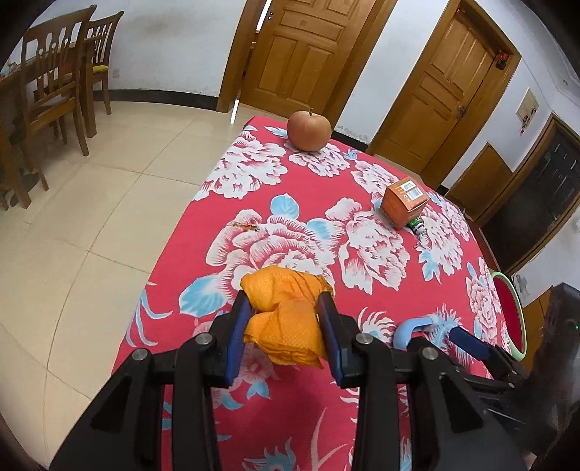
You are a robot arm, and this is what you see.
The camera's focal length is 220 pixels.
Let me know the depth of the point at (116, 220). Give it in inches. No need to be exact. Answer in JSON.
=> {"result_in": 29}
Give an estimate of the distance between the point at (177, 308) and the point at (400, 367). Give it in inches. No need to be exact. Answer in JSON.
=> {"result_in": 5}
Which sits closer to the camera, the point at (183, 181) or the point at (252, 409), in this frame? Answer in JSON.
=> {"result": "point at (252, 409)"}
